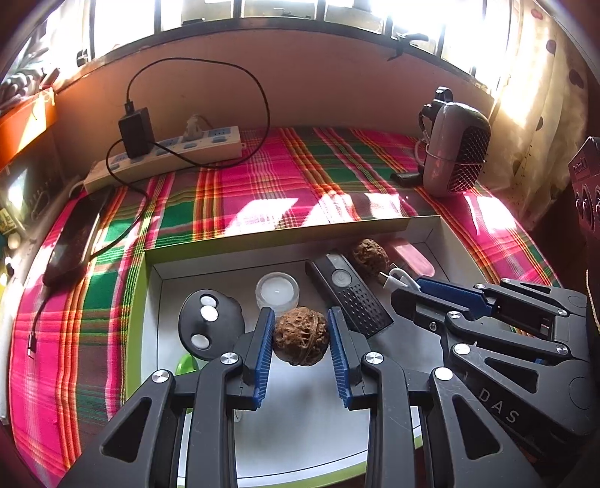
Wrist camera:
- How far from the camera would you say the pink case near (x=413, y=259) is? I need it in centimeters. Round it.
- Approximately 16 centimeters.
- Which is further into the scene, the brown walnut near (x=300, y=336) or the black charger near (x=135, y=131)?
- The black charger.
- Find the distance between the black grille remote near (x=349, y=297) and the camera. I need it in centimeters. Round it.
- The black grille remote near (x=349, y=297) sits about 14 centimeters away.
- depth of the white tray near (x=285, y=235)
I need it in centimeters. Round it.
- The white tray near (x=285, y=235) sits about 15 centimeters away.
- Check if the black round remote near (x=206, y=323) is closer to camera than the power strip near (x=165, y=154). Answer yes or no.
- yes
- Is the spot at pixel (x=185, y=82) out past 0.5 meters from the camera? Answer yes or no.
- no
